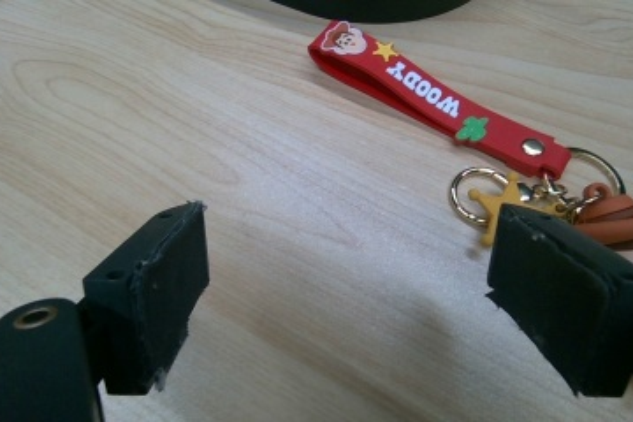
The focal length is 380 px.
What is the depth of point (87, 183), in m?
0.14
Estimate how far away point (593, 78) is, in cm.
16.3
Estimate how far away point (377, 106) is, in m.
0.16
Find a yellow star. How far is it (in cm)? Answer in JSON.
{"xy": [384, 50], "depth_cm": 15.4}
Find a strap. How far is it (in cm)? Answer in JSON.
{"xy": [361, 60], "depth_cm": 15.2}
